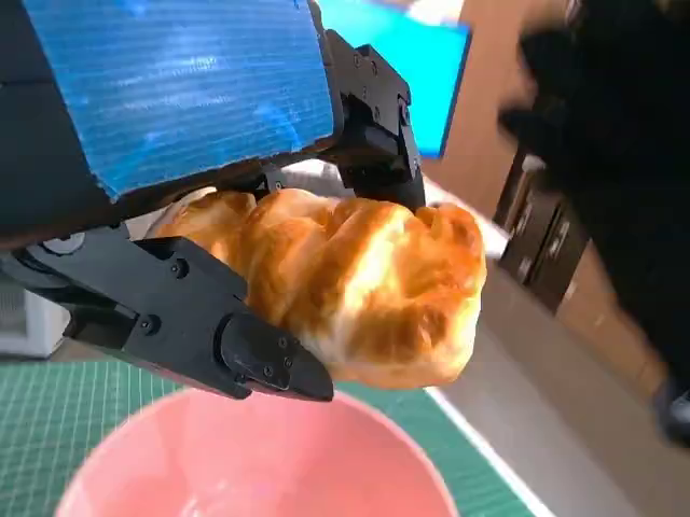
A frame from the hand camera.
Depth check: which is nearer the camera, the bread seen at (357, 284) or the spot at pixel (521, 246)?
The bread seen at (357, 284).
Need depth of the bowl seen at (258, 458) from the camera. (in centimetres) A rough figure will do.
~29 centimetres.
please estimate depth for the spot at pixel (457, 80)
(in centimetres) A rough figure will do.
~121 centimetres.
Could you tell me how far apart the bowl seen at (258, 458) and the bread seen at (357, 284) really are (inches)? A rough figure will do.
~9 inches.
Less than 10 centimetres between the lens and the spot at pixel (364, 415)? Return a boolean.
False
